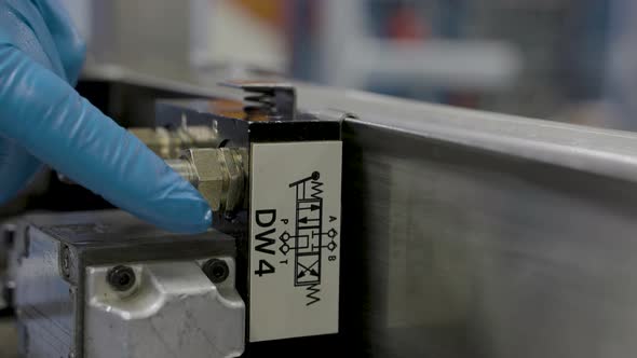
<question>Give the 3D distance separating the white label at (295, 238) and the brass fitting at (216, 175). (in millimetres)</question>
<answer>approximately 34 mm</answer>
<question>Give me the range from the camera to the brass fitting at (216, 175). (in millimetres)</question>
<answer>approximately 474 mm</answer>
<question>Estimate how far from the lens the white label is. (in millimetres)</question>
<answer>approximately 470 mm</answer>
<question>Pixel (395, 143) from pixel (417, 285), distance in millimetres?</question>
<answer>approximately 47 mm</answer>
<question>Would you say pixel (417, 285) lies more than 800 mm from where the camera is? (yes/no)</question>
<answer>no</answer>
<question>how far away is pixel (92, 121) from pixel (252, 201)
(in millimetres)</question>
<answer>approximately 58 mm</answer>
